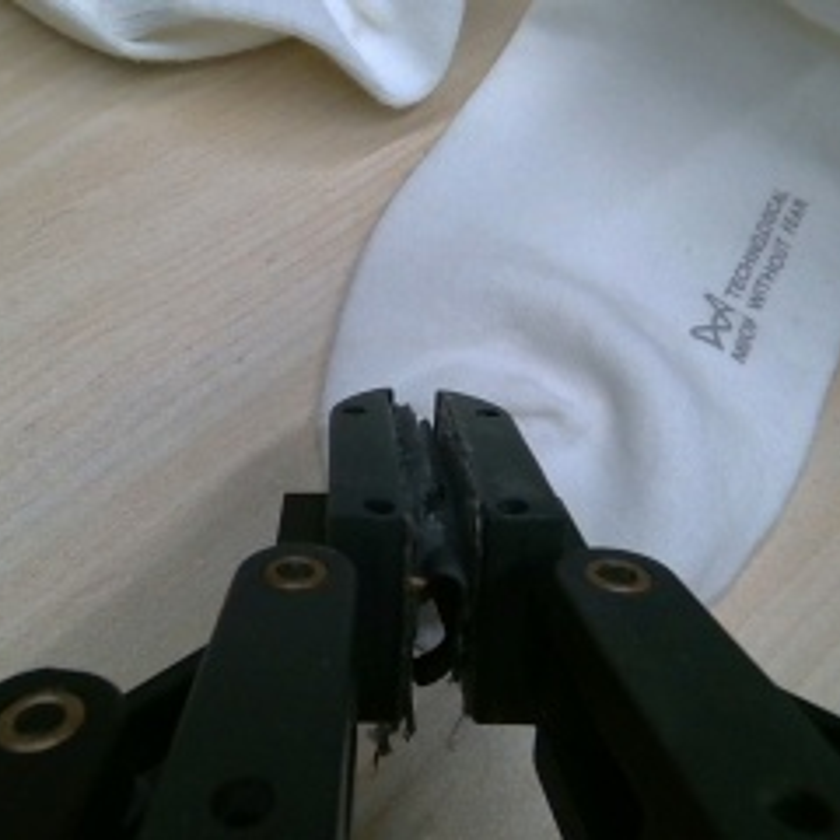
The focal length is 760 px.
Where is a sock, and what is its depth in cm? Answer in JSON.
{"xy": [614, 257], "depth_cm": 13.6}
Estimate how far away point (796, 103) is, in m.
0.159
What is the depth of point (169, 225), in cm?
12.8
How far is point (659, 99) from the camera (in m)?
0.154
